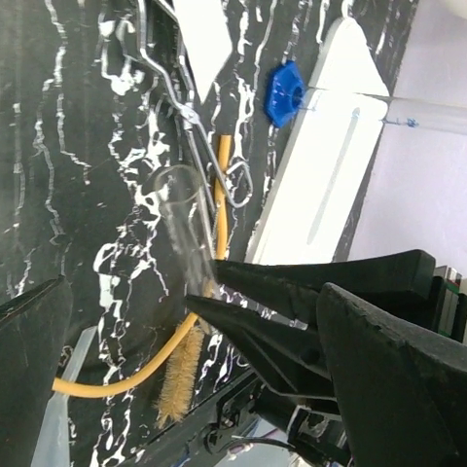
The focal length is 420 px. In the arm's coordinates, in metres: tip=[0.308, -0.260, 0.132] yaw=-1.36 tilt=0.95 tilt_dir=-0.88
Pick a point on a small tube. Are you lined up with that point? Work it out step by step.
Small tube: pixel (179, 184)
Where the gripper would land if lowered vertically: (14, 204)
Error right in the image ≈ 0.123 m
Error up in the image ≈ -0.025 m (measured parallel to the ground, though from here the point appears above the landing spot)
Image right, in the arm's axes = (cos(yaw), sin(yaw)) = (cos(-1.36), sin(-1.36)) = (0.209, -0.978)
Image up, in the arm's axes = (-sin(yaw), cos(yaw)) = (0.978, 0.209)
Move = error right · image right + error up · image up = 0.123 · (0.209, -0.978) + (-0.025) · (0.978, 0.209) = (0.001, -0.126) m
Target = tip + move = (0.308, -0.260) + (0.001, -0.126) = (0.309, -0.386) m
Distance to move = √(0.001² + (-0.126)²) = 0.126 m
Lined up (within 0.02 m)? 0.126 ≥ 0.02, so no
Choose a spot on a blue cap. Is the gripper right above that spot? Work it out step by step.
Blue cap: pixel (285, 85)
Where the gripper would land if lowered vertically: (14, 204)
Error right in the image ≈ 0.254 m
Error up in the image ≈ 0.031 m
Image right, in the arm's axes = (cos(yaw), sin(yaw)) = (cos(-1.36), sin(-1.36)) = (0.209, -0.978)
Image up, in the arm's axes = (-sin(yaw), cos(yaw)) = (0.978, 0.209)
Move = error right · image right + error up · image up = 0.254 · (0.209, -0.978) + 0.031 · (0.978, 0.209) = (0.083, -0.242) m
Target = tip + move = (0.308, -0.260) + (0.083, -0.242) = (0.391, -0.502) m
Distance to move = √(0.083² + (-0.242)²) = 0.256 m
Lined up (within 0.02 m)? 0.256 ≥ 0.02, so no
